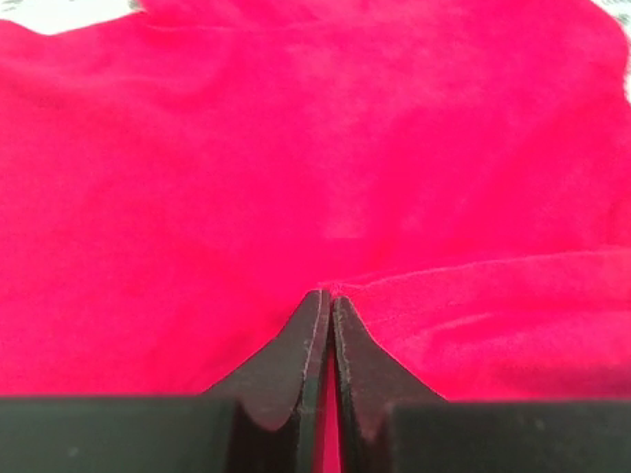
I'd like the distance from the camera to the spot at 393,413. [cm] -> 3.4
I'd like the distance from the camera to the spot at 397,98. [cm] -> 24.2
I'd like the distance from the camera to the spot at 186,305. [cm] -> 21.6
